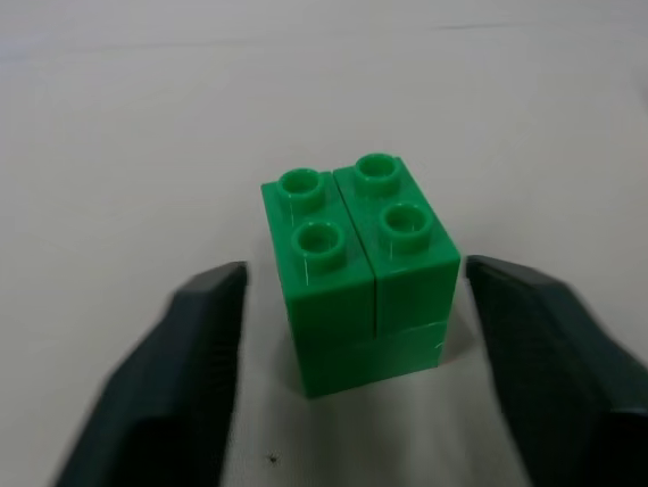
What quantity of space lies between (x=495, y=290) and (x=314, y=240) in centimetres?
3.7

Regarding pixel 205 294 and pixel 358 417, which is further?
pixel 358 417

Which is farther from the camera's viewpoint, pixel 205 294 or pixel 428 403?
pixel 428 403

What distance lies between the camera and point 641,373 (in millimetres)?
63

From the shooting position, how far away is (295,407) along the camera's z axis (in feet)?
0.336

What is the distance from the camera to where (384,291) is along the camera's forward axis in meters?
0.085

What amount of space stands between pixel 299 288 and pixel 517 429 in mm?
47

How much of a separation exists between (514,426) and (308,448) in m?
0.042

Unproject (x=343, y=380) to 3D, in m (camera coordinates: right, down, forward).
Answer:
(0.005, 0.032, 0.103)

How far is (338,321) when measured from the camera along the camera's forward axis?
88 millimetres

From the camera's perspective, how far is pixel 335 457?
95mm

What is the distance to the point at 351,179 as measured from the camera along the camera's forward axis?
0.106 m

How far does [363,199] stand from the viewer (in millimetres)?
100

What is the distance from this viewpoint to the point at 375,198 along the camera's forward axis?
0.099 metres

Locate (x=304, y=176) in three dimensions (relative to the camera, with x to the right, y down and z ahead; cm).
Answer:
(-0.5, -1.5, 10.4)

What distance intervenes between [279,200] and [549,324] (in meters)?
0.062

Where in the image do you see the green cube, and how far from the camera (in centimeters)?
[360,272], 8.5 centimeters
